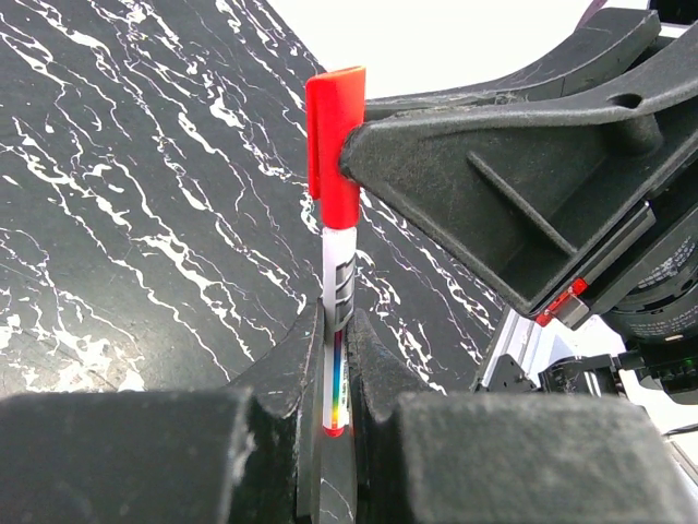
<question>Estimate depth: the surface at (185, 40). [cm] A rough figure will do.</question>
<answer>That's 48 centimetres.</answer>
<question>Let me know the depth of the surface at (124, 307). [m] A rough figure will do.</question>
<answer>Estimated at 0.31 metres.</answer>
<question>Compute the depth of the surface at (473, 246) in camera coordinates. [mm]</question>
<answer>Somewhere near 131 millimetres.</answer>
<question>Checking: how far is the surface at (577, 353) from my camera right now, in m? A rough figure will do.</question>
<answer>Maybe 0.68 metres.</answer>
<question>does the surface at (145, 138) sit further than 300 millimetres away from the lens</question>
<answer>yes</answer>
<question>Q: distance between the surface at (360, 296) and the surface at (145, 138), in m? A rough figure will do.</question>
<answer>Straight line: 0.26 metres.</answer>
